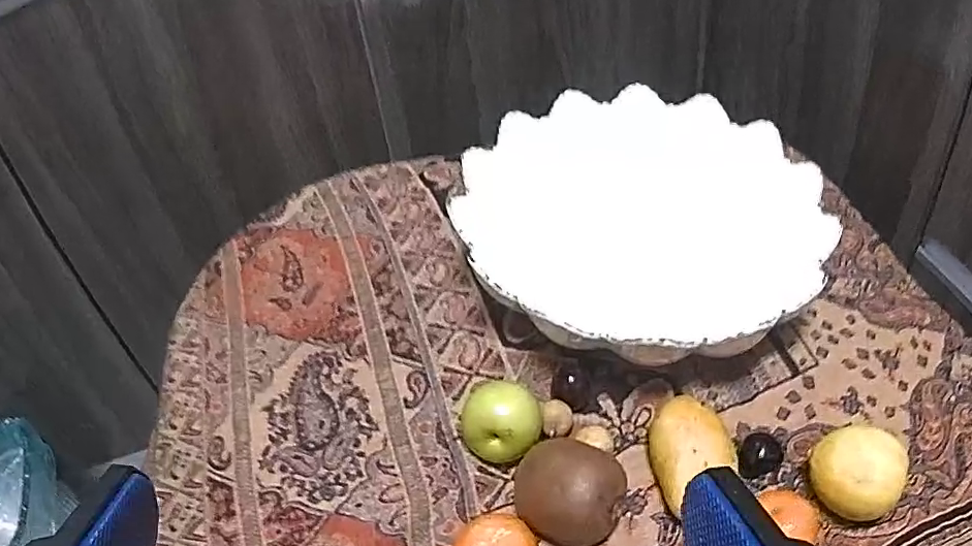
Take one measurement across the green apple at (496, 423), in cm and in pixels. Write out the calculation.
Physical span ≈ 4.8 cm
Edge pixels: (471, 450), (529, 391)
Span in pixels = √((529 - 471)² + (450 - 391)²) = 83 px
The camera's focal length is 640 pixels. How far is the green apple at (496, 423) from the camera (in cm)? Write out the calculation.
Distance from the camera = focal length × physical span / span in pixels = 640 × 4.8 / 83 = 37.0 cm
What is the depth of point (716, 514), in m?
0.096
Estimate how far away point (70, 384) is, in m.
0.762
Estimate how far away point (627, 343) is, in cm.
35.1
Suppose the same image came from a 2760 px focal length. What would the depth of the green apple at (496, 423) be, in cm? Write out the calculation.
Distance from the camera = focal length × physical span / span in pixels = 2760 × 4.8 / 83 = 159.6 cm
